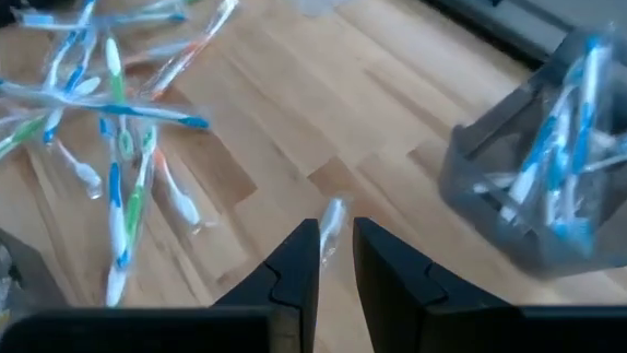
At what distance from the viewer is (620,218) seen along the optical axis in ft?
1.007

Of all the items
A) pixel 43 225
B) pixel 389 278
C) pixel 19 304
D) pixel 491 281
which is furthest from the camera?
pixel 43 225

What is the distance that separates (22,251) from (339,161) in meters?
0.289

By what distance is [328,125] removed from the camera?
375 millimetres

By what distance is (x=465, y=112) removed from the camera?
0.374 meters

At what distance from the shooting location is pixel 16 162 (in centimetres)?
37.2

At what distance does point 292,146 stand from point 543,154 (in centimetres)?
22.8

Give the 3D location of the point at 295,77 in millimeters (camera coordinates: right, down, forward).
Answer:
(-21, -117, 411)

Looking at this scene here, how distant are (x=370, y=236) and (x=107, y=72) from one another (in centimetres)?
43.2

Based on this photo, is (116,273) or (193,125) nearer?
(116,273)

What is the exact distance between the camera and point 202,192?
344 mm

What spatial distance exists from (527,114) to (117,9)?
54.4 cm

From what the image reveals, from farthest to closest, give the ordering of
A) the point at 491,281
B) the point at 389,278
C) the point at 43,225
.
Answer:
the point at 43,225 > the point at 491,281 > the point at 389,278

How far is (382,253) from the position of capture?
79 mm

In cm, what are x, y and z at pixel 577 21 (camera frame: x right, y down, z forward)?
(122.3, -72.0, 162.2)

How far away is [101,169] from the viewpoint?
1.169 feet

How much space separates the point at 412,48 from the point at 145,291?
38.4cm

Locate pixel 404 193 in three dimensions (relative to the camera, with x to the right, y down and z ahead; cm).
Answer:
(8.6, 1.6, 33.3)

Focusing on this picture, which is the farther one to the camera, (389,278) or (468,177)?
(468,177)

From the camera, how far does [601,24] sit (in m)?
1.608

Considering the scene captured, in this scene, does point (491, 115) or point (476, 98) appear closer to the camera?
point (491, 115)

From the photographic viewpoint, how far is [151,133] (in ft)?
1.165

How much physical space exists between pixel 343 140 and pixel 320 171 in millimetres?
43
